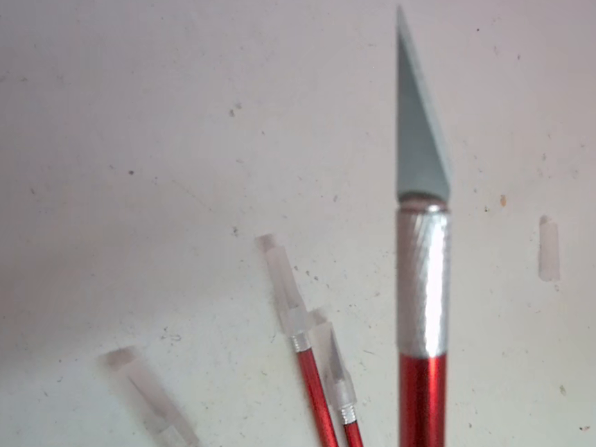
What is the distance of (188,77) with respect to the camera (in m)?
0.241

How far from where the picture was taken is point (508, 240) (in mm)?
299

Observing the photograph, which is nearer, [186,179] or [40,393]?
[40,393]

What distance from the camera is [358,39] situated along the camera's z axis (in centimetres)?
28.6

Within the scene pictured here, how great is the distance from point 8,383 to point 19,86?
0.340ft

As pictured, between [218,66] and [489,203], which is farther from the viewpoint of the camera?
[489,203]

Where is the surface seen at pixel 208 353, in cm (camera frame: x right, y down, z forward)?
(-3.6, 5.3, 21.3)

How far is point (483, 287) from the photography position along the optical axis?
28.1 cm

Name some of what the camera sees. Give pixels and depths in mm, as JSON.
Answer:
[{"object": "loose cap", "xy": [549, 247], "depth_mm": 312}, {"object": "red-handled carving knife", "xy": [422, 374], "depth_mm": 68}]

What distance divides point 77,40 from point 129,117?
33 mm

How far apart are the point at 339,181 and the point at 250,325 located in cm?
8.6

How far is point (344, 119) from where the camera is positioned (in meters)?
0.269

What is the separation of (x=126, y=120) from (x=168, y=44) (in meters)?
0.041

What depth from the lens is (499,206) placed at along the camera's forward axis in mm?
302

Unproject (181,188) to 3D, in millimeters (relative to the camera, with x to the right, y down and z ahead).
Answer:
(-48, -13, 227)

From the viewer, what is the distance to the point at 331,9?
0.929ft

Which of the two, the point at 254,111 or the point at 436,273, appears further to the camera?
the point at 254,111

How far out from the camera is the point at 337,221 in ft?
0.829
